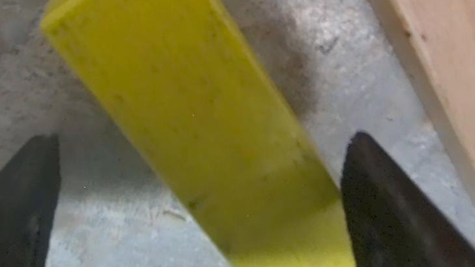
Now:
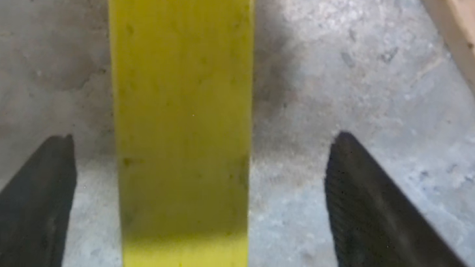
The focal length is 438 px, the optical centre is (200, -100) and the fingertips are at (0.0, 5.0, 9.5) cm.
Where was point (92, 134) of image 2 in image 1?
[3, 121]
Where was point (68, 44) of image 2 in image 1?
out of view
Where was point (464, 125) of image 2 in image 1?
[406, 123]
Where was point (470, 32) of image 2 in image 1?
[408, 20]
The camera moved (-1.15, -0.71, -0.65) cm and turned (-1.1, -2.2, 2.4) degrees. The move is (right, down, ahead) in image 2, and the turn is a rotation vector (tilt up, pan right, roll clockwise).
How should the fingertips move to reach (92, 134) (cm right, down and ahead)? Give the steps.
Match in image 1: (3, 121)
Lens distortion: small
Without the rotation = (3, 121) rotated by (1.1, 2.2, -2.4) degrees = (34, 115)
Shift in x = 34 - 92 = -58 px
Pixels from centre = 34 - 200 = -166 px
Depth = (focal length * move right - pixels from centre * move ahead) / shift = (438 * (-1.15) - (-166) * (-0.65)) / (-58) = (-503.7 - 107.9) / (-58) = -611.6 / (-58) = 10.5 cm
Right of the camera ~ -2.6 cm
Down from the camera ~ 5.2 cm
From the fingertips = (right, down, depth) - fingertips = (-2.6, 5.2, 10.5) - (0.0, 5.0, 9.5) = (-2.6, 0.2, 1.0) cm
If I closed now, would that point be between the fingertips? maybe
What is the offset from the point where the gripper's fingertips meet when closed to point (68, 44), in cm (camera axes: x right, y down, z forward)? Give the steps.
Match in image 1: out of view, so can't triangulate
Depth ~ 9.5 cm
Right of the camera ~ -2.9 cm
Down from the camera ~ 2.9 cm
From the fingertips = (right, down, depth) - fingertips = (-2.9, 2.9, 9.5) - (0.0, 5.0, 9.5) = (-2.9, -2.1, 0.0) cm
If I closed now, would that point be between the fingertips? no
